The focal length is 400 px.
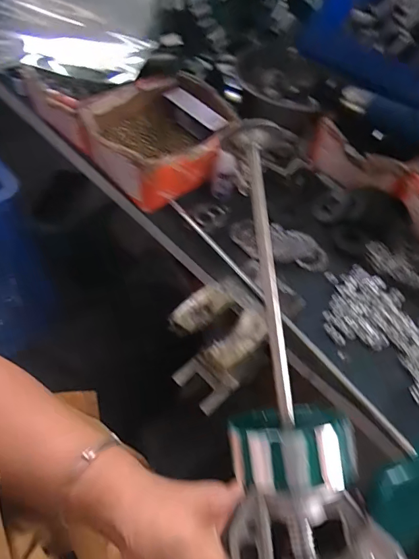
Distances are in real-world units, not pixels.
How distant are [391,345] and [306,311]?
9.0 centimetres

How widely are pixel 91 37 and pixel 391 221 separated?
441mm

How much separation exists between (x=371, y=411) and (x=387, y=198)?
24.7 cm

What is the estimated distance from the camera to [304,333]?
0.403 m

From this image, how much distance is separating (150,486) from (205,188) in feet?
1.137

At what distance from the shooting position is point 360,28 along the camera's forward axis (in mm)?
584

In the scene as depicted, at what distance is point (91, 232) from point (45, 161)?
206 mm

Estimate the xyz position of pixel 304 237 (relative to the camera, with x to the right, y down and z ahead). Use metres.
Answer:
(0.112, -0.049, 0.468)

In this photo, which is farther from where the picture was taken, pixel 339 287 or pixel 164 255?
pixel 164 255

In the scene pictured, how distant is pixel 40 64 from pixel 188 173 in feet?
0.754

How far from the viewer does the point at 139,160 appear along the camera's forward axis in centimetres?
41.8

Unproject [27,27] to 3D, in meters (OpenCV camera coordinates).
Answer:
(-0.226, -0.314, 0.493)

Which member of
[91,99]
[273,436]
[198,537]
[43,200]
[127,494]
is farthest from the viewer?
[43,200]

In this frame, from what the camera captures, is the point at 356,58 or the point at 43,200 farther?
the point at 43,200

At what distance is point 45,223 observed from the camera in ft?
2.977

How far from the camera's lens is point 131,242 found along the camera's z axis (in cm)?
96.7

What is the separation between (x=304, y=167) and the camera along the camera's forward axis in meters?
0.533

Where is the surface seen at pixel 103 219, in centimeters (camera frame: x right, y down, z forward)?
(-25.0, -14.2, 92.9)

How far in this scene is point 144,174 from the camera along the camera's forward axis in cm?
42.9

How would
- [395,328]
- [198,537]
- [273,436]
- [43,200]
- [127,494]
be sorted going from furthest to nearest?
[43,200] → [395,328] → [127,494] → [198,537] → [273,436]

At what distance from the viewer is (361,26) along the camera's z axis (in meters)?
0.583

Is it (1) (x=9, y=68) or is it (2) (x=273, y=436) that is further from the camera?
(1) (x=9, y=68)

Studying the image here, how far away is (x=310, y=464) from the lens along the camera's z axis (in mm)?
190
